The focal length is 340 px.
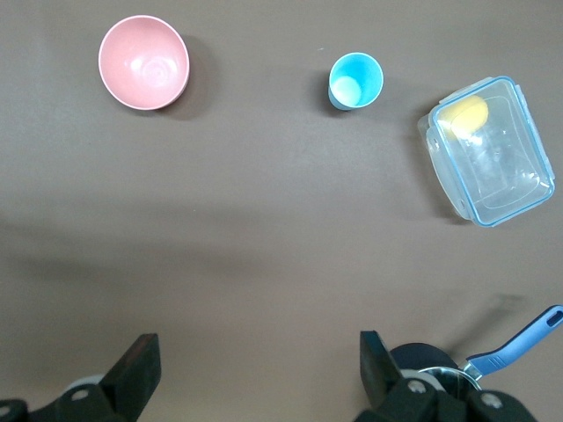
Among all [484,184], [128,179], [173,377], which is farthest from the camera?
[173,377]

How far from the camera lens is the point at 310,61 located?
55.1 centimetres

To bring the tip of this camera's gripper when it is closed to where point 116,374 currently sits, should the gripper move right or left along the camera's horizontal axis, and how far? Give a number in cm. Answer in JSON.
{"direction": "left", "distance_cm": 4.7}

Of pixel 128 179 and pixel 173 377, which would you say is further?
pixel 173 377

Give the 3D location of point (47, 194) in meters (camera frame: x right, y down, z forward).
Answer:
(-0.401, -0.030, 0.573)

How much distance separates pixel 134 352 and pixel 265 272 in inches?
18.37

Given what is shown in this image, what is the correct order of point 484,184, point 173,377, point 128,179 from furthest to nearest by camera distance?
point 173,377, point 128,179, point 484,184

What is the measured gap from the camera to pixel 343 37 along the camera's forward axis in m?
0.55

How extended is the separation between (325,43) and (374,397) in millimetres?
547

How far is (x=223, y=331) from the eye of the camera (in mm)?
605

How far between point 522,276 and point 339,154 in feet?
1.29

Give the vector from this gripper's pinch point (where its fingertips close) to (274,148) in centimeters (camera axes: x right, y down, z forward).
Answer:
(-0.5, -16.7, 40.4)

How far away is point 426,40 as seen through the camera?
0.55m

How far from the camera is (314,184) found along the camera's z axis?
0.57 meters

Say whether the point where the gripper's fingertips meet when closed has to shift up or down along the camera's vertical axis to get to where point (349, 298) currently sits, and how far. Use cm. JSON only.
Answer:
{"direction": "down", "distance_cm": 9.2}

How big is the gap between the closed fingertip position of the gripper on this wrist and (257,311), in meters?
0.45

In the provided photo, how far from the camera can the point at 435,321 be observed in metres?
0.61

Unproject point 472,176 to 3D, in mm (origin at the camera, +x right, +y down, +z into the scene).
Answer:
(289, -55, 516)

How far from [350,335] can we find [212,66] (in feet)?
1.70

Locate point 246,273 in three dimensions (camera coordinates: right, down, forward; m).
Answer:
(-0.064, 0.107, 0.592)

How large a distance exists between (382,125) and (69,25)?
533 mm

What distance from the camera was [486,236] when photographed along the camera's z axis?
589 millimetres

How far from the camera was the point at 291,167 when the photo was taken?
0.57 meters

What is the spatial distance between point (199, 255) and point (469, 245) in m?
0.47

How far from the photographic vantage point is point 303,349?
2.004 ft
